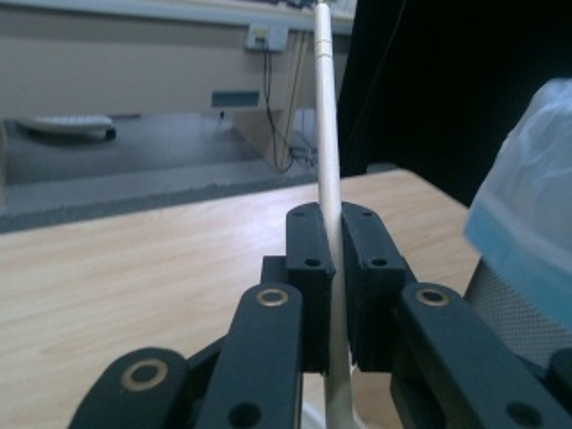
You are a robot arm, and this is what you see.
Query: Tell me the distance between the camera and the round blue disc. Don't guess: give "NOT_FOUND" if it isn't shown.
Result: NOT_FOUND
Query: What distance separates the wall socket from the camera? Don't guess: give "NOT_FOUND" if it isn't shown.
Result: 1.52 m
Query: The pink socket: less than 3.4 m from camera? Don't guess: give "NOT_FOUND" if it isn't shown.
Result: NOT_FOUND
